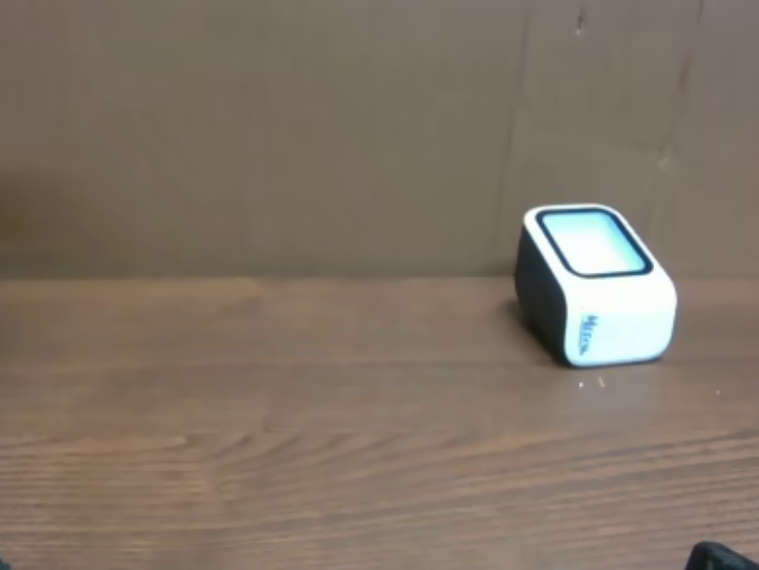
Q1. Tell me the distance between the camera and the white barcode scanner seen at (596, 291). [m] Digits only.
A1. 0.457

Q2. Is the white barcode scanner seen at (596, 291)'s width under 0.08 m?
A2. No.

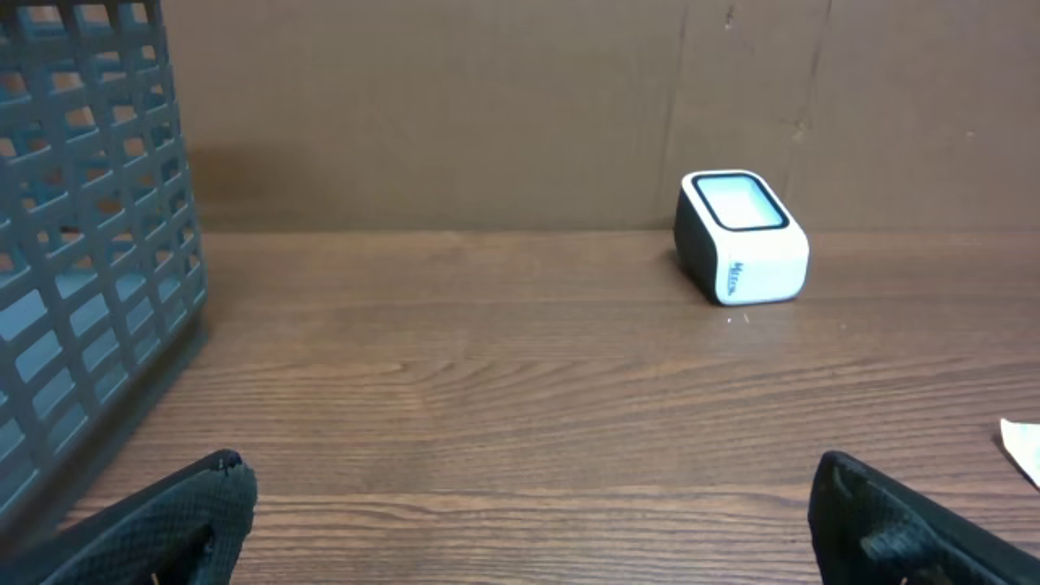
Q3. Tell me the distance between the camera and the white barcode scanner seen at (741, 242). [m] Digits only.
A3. 0.457

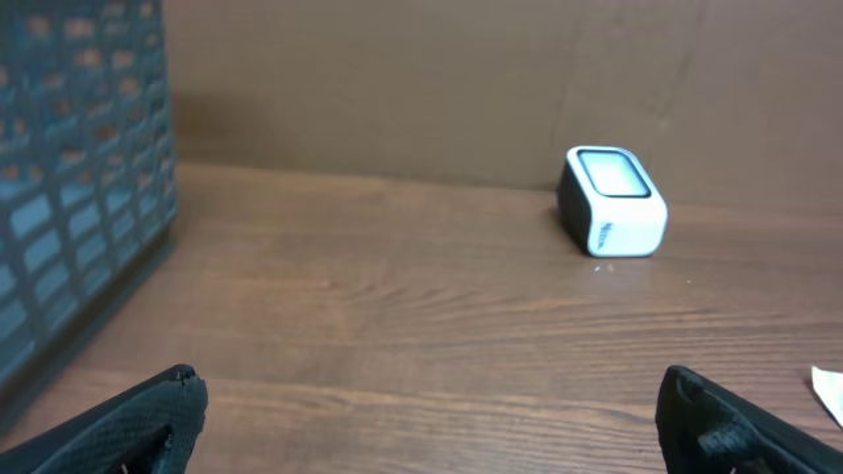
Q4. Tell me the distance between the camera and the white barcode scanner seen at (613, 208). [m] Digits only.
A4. 0.455

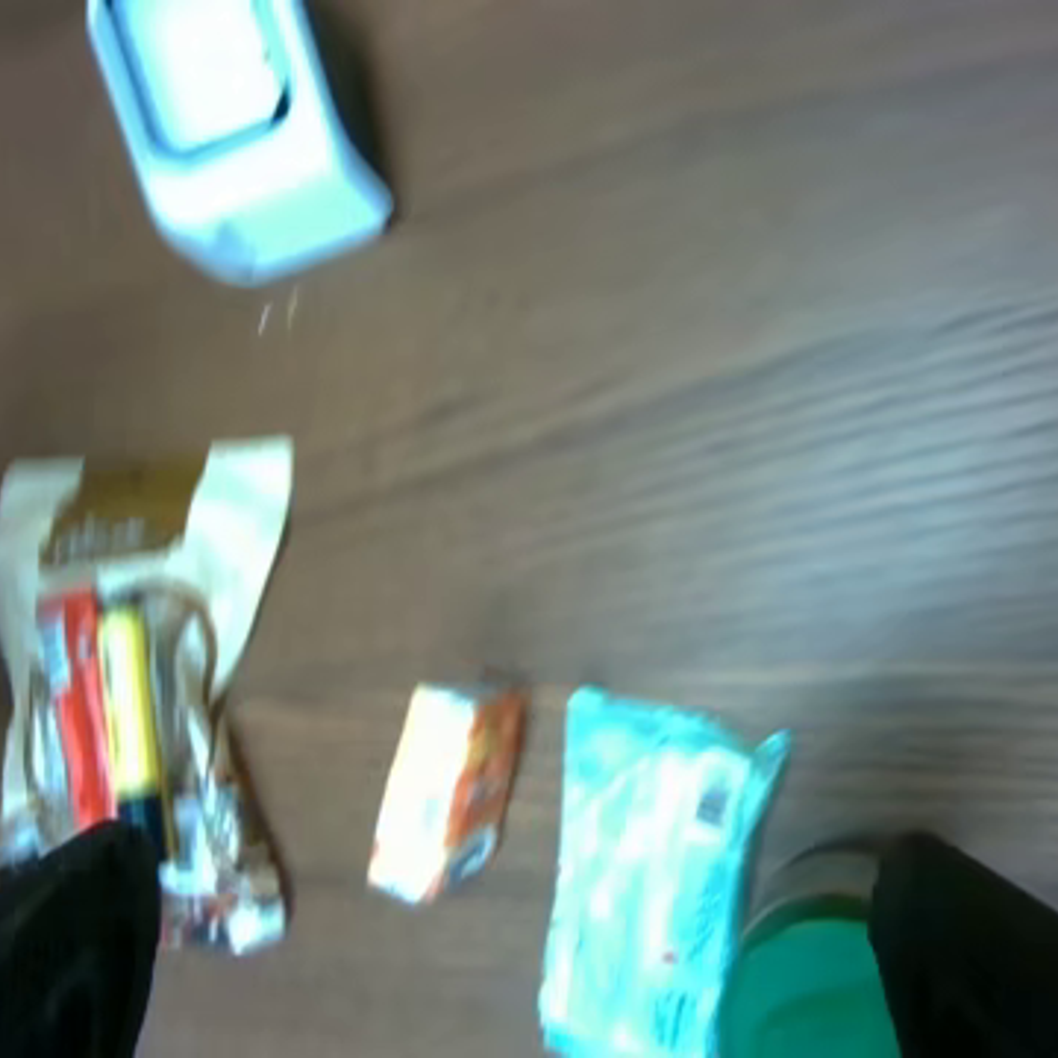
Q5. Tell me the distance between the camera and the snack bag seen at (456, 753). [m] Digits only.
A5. 0.334

